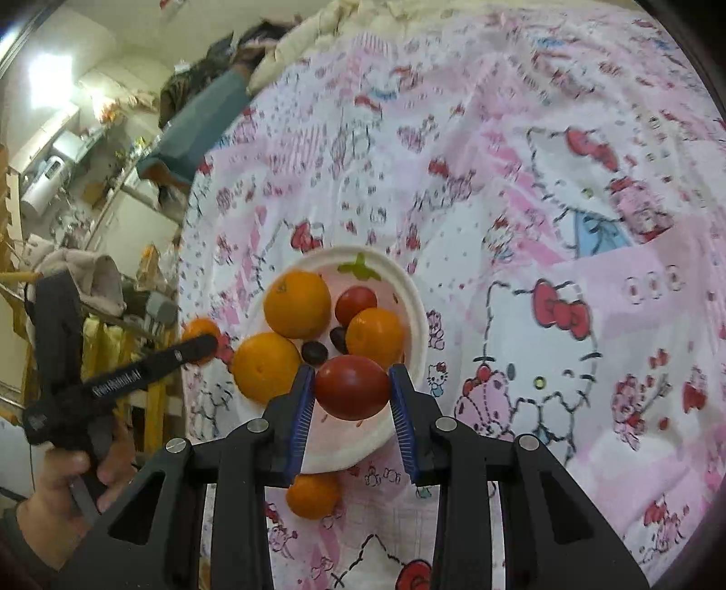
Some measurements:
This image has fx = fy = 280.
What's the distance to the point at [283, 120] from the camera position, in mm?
Maybe 423 millimetres.
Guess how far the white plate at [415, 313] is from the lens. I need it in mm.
Roughly 192 millimetres from the viewpoint.
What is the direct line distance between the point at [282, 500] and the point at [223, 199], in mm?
Somewhere around 443 millimetres.
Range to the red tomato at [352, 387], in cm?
The red tomato at [352, 387] sits about 10.6 centimetres away.
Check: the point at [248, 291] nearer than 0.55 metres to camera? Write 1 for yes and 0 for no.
1
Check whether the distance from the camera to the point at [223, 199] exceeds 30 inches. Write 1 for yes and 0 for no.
0
